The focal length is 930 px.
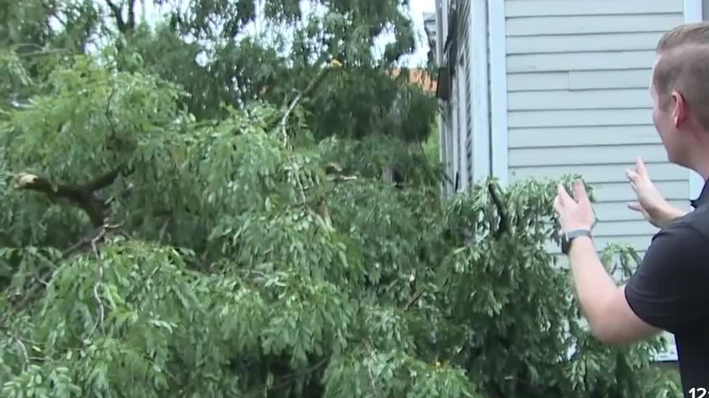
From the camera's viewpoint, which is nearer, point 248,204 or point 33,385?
point 33,385

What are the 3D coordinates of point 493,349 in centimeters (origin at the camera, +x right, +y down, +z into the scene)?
(70, 76, 464)

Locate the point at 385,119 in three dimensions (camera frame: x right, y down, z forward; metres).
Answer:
(0.28, -0.74, 8.63)

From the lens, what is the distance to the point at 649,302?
145 centimetres

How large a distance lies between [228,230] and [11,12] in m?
3.90

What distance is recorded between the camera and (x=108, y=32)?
838 centimetres

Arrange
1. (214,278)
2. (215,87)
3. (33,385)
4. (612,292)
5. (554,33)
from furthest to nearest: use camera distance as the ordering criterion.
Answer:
(215,87) > (554,33) > (214,278) > (33,385) > (612,292)

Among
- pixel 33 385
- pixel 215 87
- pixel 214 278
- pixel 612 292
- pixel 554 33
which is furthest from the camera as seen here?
pixel 215 87

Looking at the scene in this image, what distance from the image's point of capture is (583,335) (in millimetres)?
4536

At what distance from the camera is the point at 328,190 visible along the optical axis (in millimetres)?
4780

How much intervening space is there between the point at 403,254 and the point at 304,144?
85cm

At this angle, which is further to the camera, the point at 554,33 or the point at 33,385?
the point at 554,33

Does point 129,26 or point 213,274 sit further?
point 129,26

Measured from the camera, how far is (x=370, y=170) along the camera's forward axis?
7.42m

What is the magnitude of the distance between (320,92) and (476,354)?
4077 millimetres

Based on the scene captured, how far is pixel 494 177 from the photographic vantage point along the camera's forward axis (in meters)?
4.59

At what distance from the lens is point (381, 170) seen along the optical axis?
7644 mm

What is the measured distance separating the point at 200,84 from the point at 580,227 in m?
7.10

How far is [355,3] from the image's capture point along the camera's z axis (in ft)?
28.6

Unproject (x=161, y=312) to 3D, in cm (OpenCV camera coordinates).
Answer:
(-75, 44, 363)

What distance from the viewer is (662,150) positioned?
615 centimetres

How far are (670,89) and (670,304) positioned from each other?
0.36 m

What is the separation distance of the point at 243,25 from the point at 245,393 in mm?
5631
